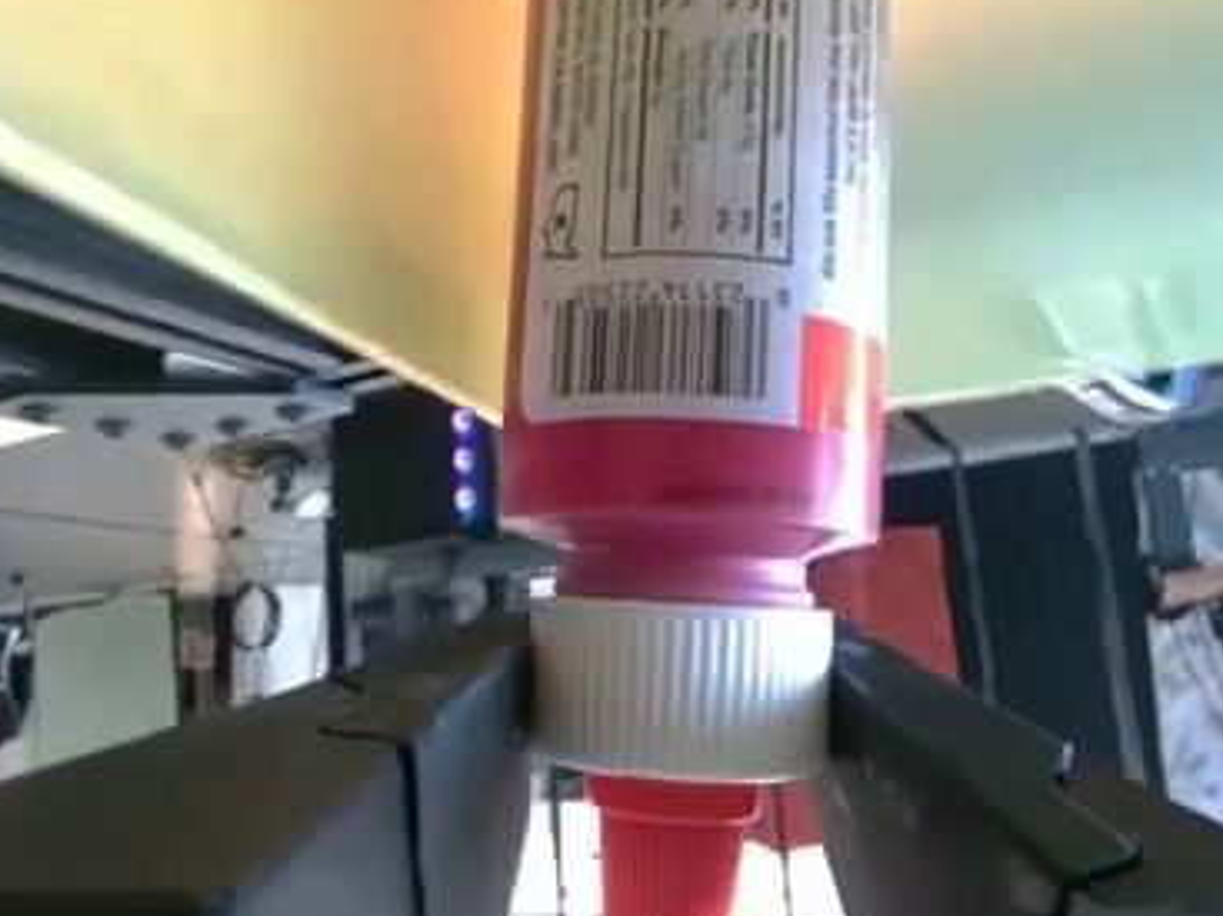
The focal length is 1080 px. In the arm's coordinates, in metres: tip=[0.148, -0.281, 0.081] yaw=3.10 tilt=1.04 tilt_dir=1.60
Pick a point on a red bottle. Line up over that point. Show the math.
Red bottle: pixel (698, 174)
Spot straight below the gripper: (605, 17)
Error right in the picture ≈ 0.004 m
Error up in the picture ≈ 0.024 m, after correcting for the viewing angle (in raw pixels, the point is below the landing spot)
Picture right, in the arm's axes = (cos(yaw), sin(yaw)) = (cos(3.10), sin(3.10)) = (-0.999, 0.042)
Picture up, in the arm's axes = (-sin(yaw), cos(yaw)) = (-0.042, -0.999)
Move = error right · picture right + error up · picture up = 0.004 · (-0.999, 0.042) + 0.024 · (-0.042, -0.999) = (-0.005, -0.024) m
Goal = tip + move = (0.148, -0.281) + (-0.005, -0.024) = (0.143, -0.305) m
Length of the move = √((-0.005)² + (-0.024)²) = 0.025 m
Lined up already (within 0.02 m)? 0.025 ≥ 0.02, so no
